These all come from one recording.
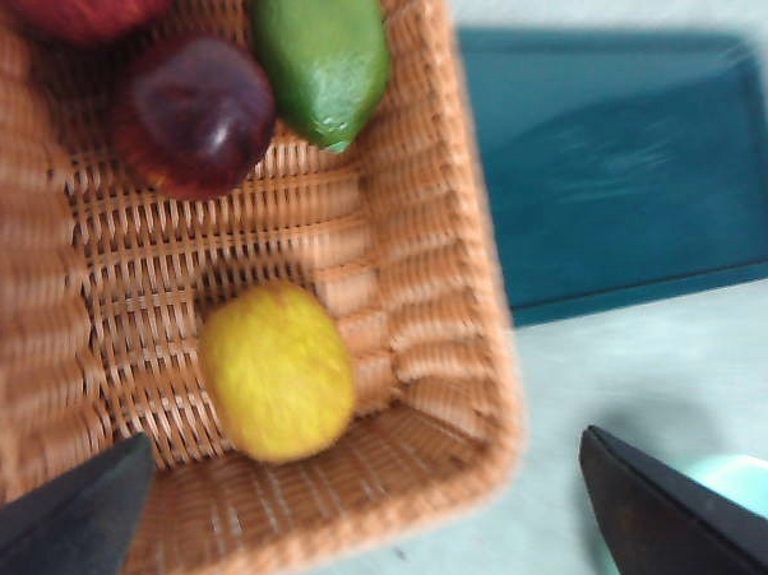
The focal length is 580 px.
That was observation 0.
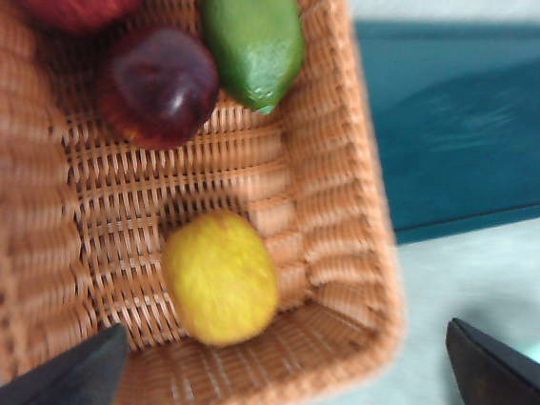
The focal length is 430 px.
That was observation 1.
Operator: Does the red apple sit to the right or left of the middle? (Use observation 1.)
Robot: left
